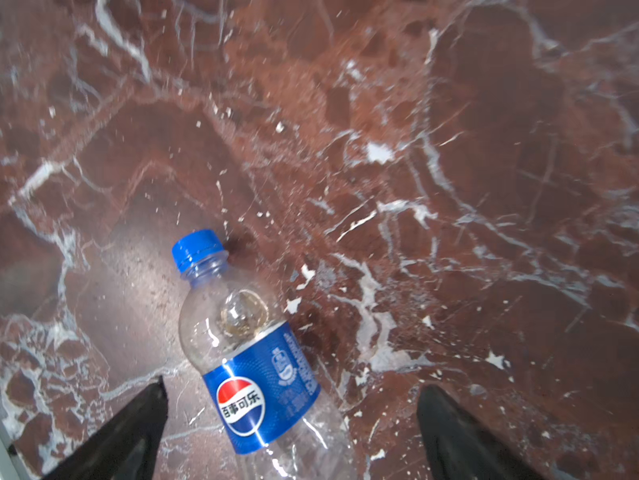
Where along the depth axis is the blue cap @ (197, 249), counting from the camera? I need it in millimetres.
Approximately 155 mm.

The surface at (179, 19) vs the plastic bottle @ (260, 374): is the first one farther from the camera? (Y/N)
Y.

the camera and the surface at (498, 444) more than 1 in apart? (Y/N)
Y.

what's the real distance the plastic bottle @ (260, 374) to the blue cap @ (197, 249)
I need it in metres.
Approximately 0.076 m.

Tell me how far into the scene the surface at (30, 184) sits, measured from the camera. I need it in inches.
Approximately 7.5 in.

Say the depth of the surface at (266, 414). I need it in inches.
Approximately 5.1 in.

